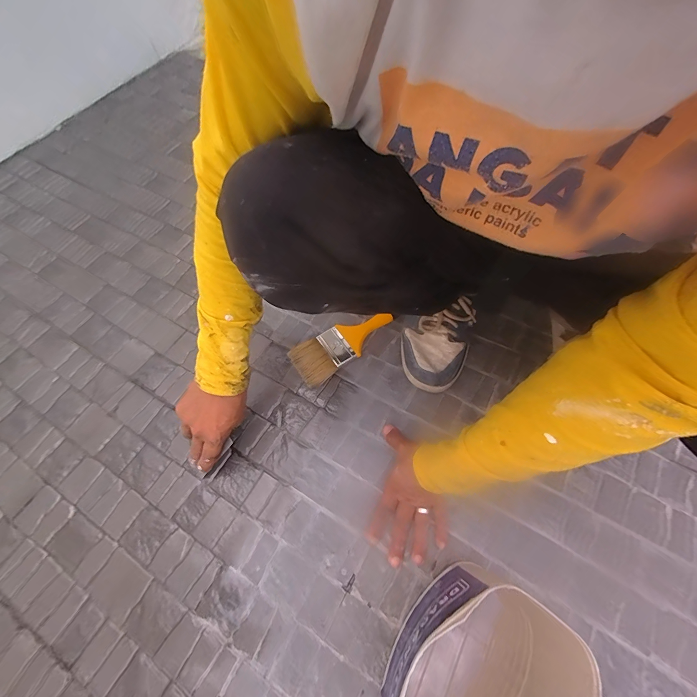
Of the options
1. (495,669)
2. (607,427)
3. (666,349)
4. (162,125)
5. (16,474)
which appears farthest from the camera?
(162,125)

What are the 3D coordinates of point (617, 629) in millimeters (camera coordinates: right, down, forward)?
(321, 335, 391)

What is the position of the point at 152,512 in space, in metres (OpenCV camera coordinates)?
(-0.283, 0.237, 0.474)

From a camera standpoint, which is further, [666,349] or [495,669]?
[495,669]

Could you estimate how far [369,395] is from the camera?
542 mm

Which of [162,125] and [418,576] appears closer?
[418,576]

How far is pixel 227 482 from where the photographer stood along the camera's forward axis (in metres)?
0.489

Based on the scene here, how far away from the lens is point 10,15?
82.4cm

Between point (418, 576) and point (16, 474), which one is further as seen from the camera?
point (16, 474)

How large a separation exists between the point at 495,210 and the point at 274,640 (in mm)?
530

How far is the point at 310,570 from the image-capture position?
43.5 cm

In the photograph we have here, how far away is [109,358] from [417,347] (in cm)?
55.1

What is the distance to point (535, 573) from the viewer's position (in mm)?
423

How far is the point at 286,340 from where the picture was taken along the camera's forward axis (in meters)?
0.597

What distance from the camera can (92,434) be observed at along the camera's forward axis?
0.537m

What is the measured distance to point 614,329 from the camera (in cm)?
23.0

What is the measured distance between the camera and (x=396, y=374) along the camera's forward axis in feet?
1.821

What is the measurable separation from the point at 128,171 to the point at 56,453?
72.4cm

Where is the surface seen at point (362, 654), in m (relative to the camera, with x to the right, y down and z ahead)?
(0.016, 0.368, 0.394)

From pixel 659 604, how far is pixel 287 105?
0.668 metres

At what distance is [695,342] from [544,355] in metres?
0.394

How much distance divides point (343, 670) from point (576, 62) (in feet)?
1.862

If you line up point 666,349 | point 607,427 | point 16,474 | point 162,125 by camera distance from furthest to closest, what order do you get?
1. point 162,125
2. point 16,474
3. point 607,427
4. point 666,349
